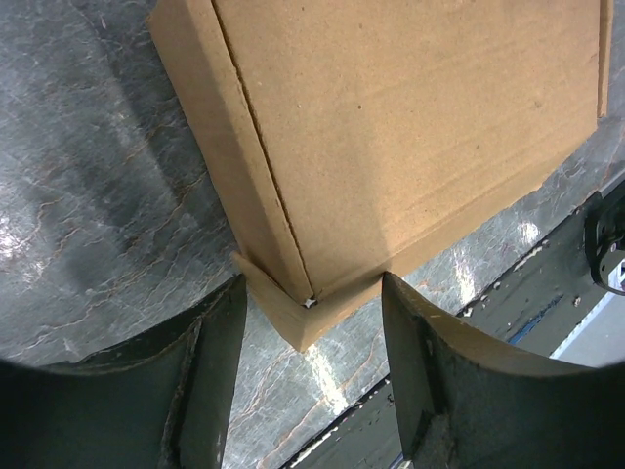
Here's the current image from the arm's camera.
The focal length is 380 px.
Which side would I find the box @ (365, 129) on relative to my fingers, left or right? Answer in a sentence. That's right.
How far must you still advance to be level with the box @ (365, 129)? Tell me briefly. 0.6 inches.
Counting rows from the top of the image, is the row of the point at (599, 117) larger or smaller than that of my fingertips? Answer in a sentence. The row number is smaller for the point at (599, 117).
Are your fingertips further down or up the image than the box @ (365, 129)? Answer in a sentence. The fingertips are further down in the image.
